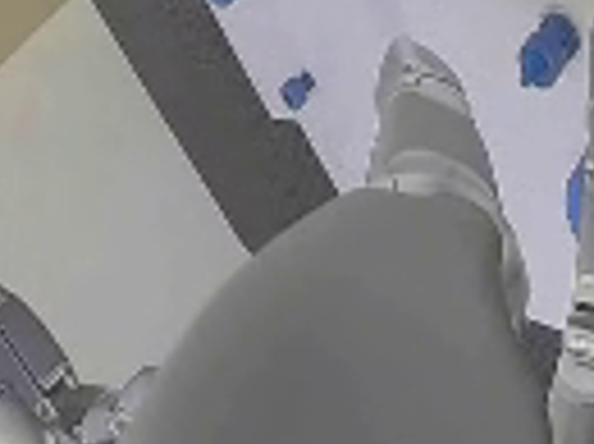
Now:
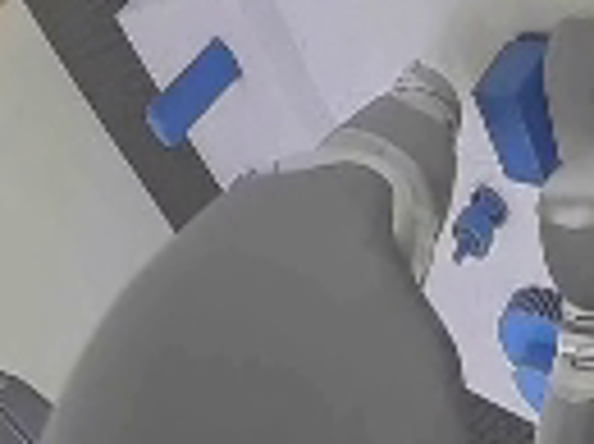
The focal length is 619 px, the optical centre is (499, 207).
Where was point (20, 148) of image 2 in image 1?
[68, 154]
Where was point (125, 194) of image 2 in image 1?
[172, 203]
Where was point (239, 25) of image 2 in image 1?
out of view
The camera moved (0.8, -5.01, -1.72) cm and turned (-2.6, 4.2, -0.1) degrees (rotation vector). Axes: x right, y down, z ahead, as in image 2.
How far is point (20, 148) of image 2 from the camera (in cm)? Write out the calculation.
Match in image 1: (68, 154)
Lens distortion: too large to triangulate
Depth ≈ 119.8 cm
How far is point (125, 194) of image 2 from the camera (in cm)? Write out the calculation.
Match in image 1: (172, 203)
Lens distortion: too large to triangulate
Depth ≈ 141.7 cm
